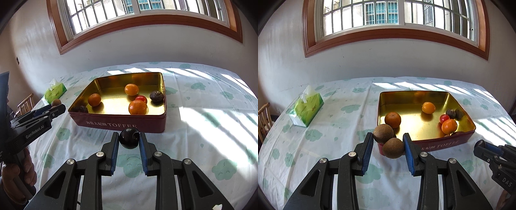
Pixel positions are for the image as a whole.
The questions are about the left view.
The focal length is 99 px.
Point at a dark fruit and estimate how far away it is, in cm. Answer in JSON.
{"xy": [129, 137], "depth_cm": 10.9}
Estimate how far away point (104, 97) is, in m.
0.321
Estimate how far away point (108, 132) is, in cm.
21.3
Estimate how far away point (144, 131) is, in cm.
19.3
